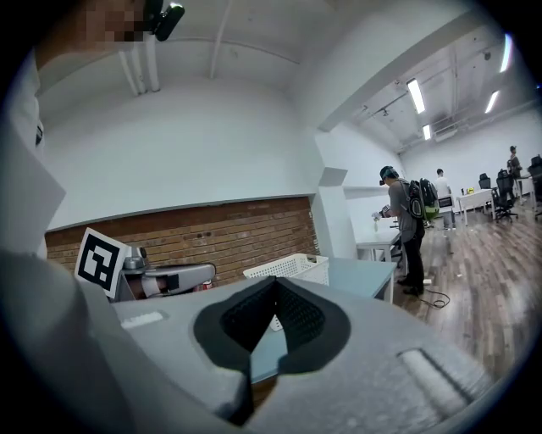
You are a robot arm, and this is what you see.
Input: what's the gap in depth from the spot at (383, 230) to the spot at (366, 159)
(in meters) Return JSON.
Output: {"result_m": 0.5}
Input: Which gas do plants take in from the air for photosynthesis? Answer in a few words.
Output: Carbon dioxide
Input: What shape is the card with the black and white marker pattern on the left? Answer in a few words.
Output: Flat and square
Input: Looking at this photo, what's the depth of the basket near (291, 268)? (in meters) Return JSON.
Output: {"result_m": 0.7}
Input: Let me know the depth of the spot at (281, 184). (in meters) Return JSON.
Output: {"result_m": 1.2}
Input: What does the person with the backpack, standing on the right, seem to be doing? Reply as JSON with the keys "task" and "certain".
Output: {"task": "working at a table while wearing a headset and backpack", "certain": false}
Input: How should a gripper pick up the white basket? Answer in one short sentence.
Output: Grip it gently by the rim and lift it slowly, keeping it level.
